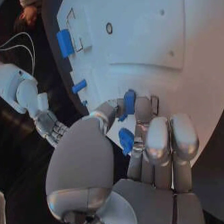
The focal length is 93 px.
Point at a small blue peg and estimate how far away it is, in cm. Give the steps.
Pixel: (126, 141)
Edge pixels: (126, 128), (126, 155)
Span in pixels = 155 − 128 = 27 px
True span ≈ 6.5 cm
Depth = focal length × true span ÷ span in pixels = 93 × 6.5 ÷ 27 = 22.4 cm
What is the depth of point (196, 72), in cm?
6.4
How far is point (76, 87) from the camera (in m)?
0.197
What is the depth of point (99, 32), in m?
0.108
